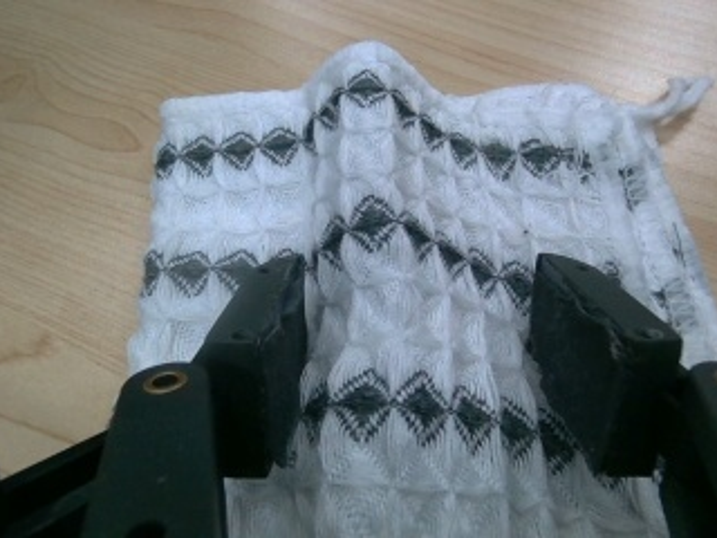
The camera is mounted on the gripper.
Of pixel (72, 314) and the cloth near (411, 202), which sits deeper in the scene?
It's pixel (72, 314).
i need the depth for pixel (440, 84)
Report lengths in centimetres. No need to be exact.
15 centimetres, roughly.
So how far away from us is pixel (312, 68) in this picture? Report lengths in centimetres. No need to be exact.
Somewhere near 16 centimetres.
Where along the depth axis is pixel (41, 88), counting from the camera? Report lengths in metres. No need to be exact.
Looks like 0.16 metres.
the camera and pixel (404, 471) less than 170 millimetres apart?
yes
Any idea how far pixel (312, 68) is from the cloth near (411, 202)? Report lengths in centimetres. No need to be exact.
Roughly 9 centimetres in a straight line.
